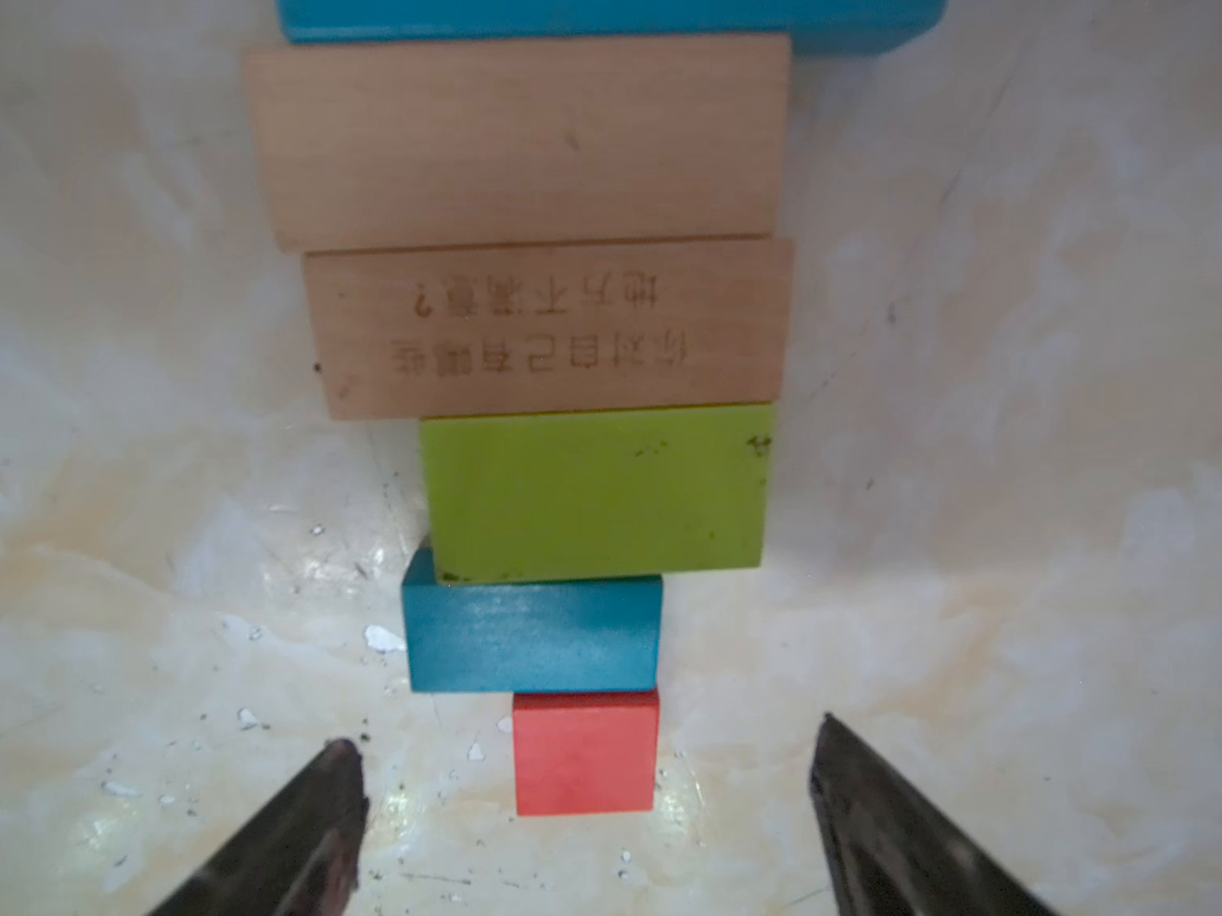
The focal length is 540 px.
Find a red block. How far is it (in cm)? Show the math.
Position in the image: (583, 738)
Edge pixels: (514, 755), (656, 751)
Size in pixels = sqrt((656 - 514)^2 + (755 - 751)^2) = 142 px
Physical size ≈ 3.0 cm
Depth = focal length * physical size / size in pixels = 540 * 3.0 / 142 = 11.4 cm
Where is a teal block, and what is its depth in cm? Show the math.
Position in the image: (493, 638)
Edge pixels: (404, 619), (659, 621)
Size in pixels = sqrt((659 - 404)^2 + (621 - 619)^2) = 255 px
Physical size ≈ 4.9 cm
Depth = focal length * physical size / size in pixels = 540 * 4.9 / 255 = 10.4 cm
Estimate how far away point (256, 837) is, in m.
0.072
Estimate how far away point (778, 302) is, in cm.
8.6
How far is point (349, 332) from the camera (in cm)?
8.4
